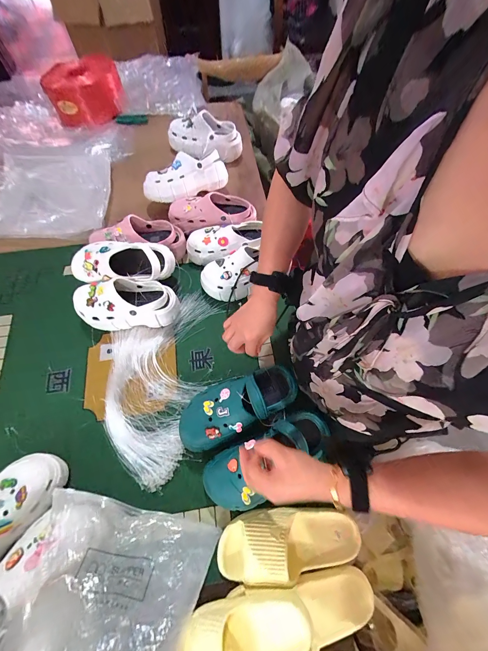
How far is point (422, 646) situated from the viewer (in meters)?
0.672

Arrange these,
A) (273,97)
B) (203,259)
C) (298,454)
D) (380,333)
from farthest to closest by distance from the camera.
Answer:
(273,97) > (203,259) > (298,454) > (380,333)

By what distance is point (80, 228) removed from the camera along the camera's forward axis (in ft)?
2.661

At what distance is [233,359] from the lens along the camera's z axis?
2.179 ft

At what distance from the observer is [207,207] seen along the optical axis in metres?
0.772

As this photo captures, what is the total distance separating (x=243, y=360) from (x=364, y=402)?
0.306 m

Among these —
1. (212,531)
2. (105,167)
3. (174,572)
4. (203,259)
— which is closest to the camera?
(174,572)

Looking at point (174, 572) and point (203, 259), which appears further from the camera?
point (203, 259)

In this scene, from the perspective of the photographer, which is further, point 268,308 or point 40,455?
point 40,455

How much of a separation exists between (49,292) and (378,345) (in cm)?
83.9

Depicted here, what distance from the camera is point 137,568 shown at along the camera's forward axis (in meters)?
0.454

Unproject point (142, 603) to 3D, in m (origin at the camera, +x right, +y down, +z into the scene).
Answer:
(-0.164, 0.450, 0.436)

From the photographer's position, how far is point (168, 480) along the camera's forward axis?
1.816 ft

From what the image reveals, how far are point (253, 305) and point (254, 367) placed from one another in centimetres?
21.6

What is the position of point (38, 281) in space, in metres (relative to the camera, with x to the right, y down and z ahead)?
(-0.560, -0.119, 0.733)

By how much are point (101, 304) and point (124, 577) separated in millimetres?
516

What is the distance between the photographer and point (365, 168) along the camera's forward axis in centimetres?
24.8

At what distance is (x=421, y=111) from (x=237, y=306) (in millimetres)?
567

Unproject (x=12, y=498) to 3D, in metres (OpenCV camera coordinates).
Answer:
(-0.409, 0.306, 0.475)

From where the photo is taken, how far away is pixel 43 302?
0.745 metres

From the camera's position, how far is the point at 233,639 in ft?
1.426

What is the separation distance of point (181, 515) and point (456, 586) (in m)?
0.840

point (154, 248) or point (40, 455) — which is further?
point (154, 248)
